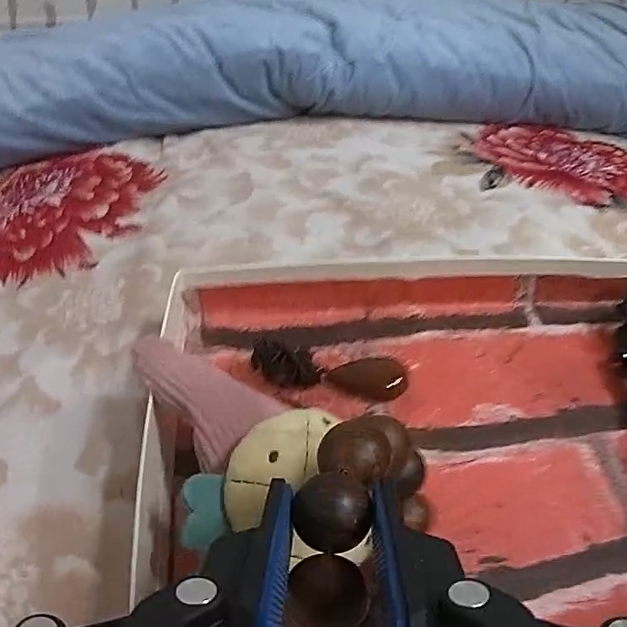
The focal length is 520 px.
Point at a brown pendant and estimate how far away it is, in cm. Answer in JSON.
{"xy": [374, 379], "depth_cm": 25.1}
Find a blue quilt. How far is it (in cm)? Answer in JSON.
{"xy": [608, 68], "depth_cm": 55.3}
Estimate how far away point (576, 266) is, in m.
0.300
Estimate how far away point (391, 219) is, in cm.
38.2
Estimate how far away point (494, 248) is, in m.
0.354
